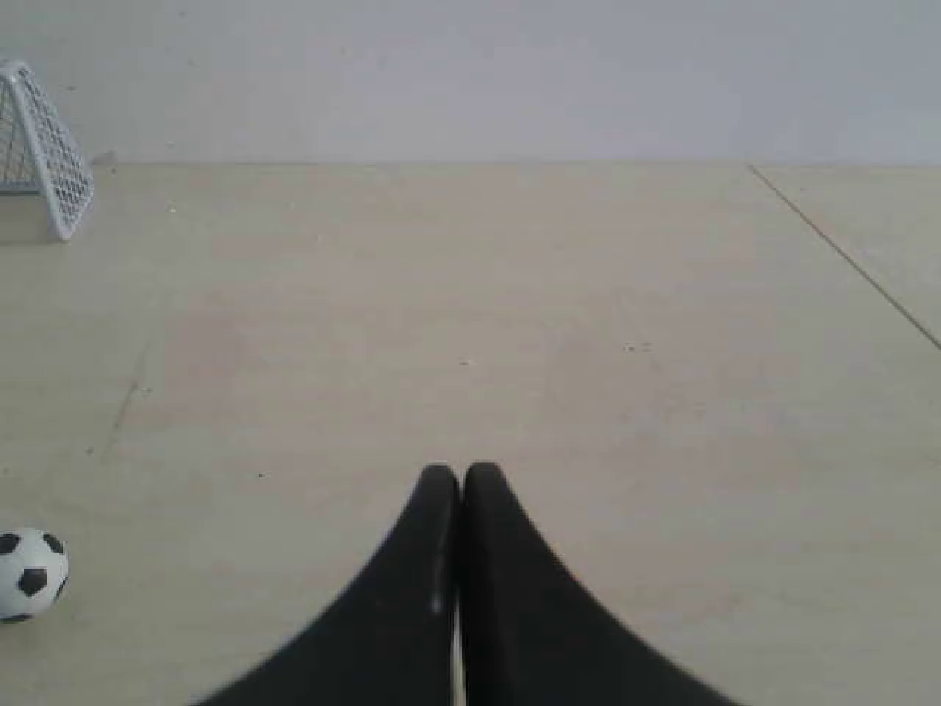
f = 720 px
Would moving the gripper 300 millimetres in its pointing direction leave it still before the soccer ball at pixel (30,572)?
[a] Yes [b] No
[b] No
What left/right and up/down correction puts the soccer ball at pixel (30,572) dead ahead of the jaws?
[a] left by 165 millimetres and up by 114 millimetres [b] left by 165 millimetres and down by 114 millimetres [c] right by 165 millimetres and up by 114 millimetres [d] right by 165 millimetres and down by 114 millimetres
[b] left by 165 millimetres and down by 114 millimetres
